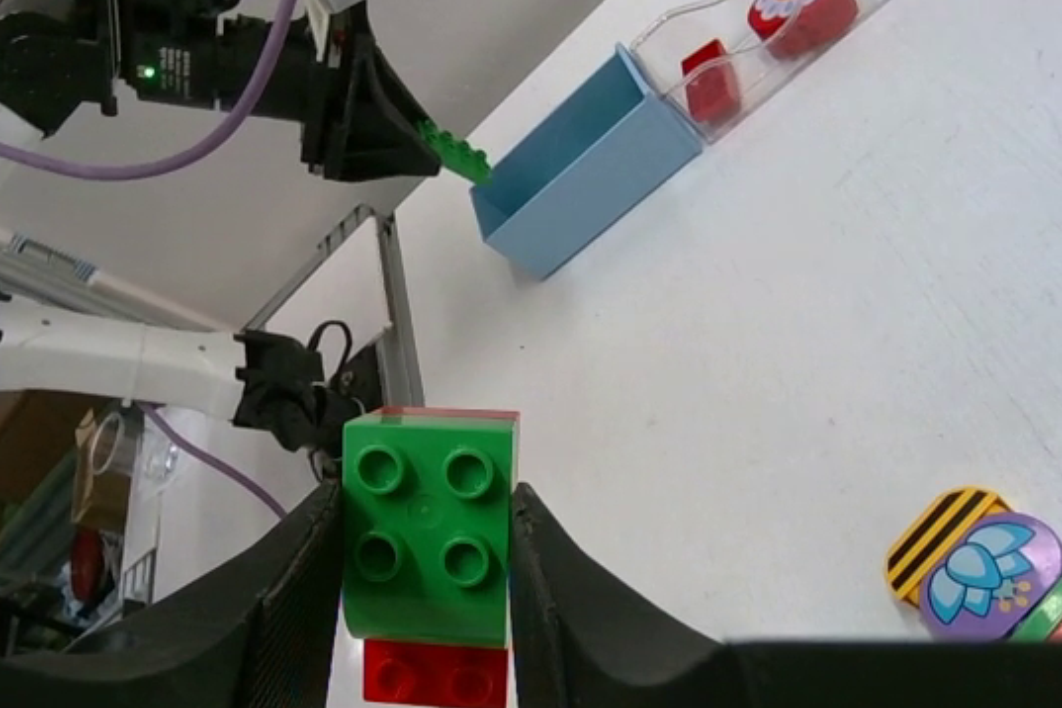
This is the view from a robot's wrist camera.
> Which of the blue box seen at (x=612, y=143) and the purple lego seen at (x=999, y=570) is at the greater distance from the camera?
The blue box is the more distant one.
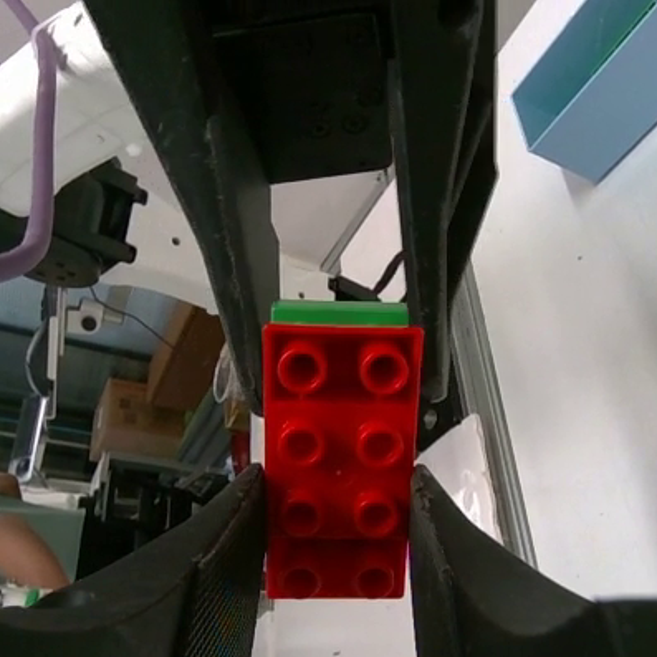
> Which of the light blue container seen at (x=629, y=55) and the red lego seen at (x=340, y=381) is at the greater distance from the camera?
The light blue container is the more distant one.
